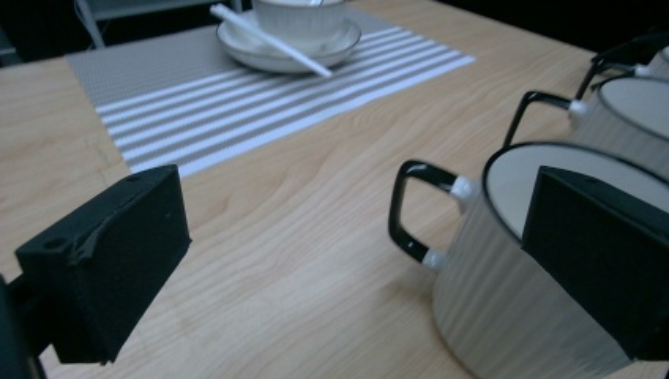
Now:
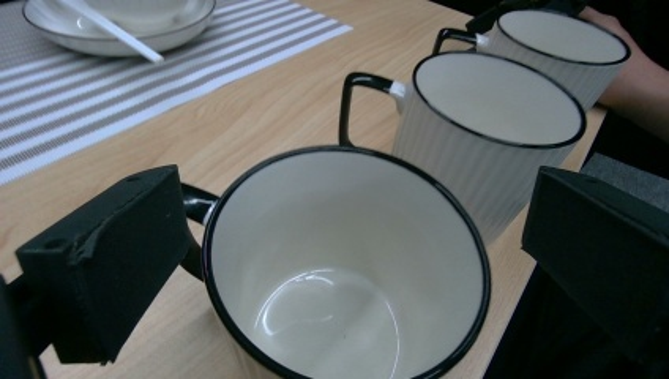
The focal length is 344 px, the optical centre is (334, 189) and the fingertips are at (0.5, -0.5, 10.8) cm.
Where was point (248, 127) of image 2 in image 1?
[399, 136]
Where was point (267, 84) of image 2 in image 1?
[409, 102]
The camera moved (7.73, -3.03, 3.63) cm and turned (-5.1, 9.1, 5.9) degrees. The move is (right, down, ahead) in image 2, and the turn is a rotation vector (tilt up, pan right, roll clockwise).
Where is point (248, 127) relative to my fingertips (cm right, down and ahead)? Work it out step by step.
Match in image 1: (399, 136)
Lens distortion: small
With the camera's turn undone = (399, 136) rotated by (5.1, -9.1, -5.9) degrees = (337, 102)
Shift in x = 337 − 248 = 89 px
Pixels from centre = 337 − 334 = 3 px
Depth = (focal length × move right − pixels from centre × move ahead) ÷ shift = (344 × 7.73 − 3 × 3.63) ÷ 89 = (2659.12 − 10.89) ÷ 89 = 2648.23 ÷ 89 = 29.8 cm
Right of the camera = (x − centre x) × depth ÷ focal length = (248 − 334) × 29.8 ÷ 344 = -7.5 cm
Down from the camera = (y − centre y) × depth ÷ focal length = (127 − 189) × 29.8 ÷ 344 = -5.4 cm
Offset = (right, down, depth) − fingertips = (-7.5, -5.4, 29.8) − (0.5, -0.5, 10.8) = (-8.0, -4.9, 19.0) cm
Would closing now pinch that exact spot? no
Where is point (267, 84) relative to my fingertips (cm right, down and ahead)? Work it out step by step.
Match in image 1: (409, 102)
Lens distortion: small
With the camera's turn undone = (409, 102) rotated by (5.1, -9.1, -5.9) degrees = (344, 66)
Shift in x = 344 − 267 = 77 px
Pixels from centre = 344 − 334 = 10 px
Depth = (focal length × move right − pixels from centre × move ahead) ÷ shift = (344 × 7.73 − 10 × 3.63) ÷ 77 = (2659.12 − 36.3) ÷ 77 = 2622.82 ÷ 77 = 34.1 cm
Right of the camera = (x − centre x) × depth ÷ focal length = (267 − 334) × 34.1 ÷ 344 = -6.6 cm
Down from the camera = (y − centre y) × depth ÷ focal length = (84 − 189) × 34.1 ÷ 344 = -10.4 cm
Offset = (right, down, depth) − fingertips = (-6.6, -10.4, 34.1) − (0.5, -0.5, 10.8) = (-7.1, -9.9, 23.3) cm
Would closing now pinch that exact spot? no
